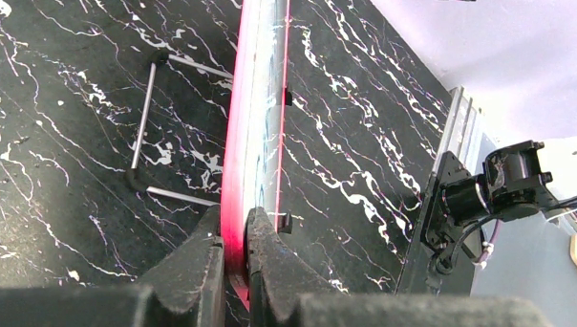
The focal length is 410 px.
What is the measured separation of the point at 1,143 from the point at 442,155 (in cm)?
63.0

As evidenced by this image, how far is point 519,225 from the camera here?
0.803 metres

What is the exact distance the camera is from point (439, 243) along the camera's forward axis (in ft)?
1.980

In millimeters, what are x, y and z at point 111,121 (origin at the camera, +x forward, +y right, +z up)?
(358, -161, 38)

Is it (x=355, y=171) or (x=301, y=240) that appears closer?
(x=301, y=240)

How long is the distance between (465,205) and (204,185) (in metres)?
0.404

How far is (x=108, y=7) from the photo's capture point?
398 millimetres

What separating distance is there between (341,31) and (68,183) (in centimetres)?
47.7

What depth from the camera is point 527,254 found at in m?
0.781

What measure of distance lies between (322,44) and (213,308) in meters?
0.574

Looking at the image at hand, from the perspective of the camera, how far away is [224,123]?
0.442 meters

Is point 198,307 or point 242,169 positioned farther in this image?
point 242,169

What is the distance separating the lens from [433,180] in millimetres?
664

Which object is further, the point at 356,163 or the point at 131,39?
the point at 356,163

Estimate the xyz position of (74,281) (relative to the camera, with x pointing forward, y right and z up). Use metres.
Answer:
(0.295, -0.162, -0.089)

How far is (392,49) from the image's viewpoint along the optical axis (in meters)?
0.734

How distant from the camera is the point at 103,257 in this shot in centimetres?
31.4

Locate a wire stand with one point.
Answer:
(148,101)
